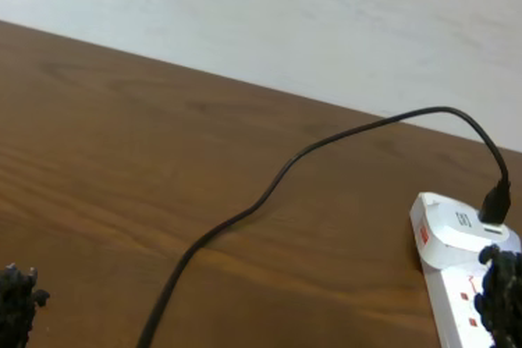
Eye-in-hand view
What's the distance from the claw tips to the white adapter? 279mm
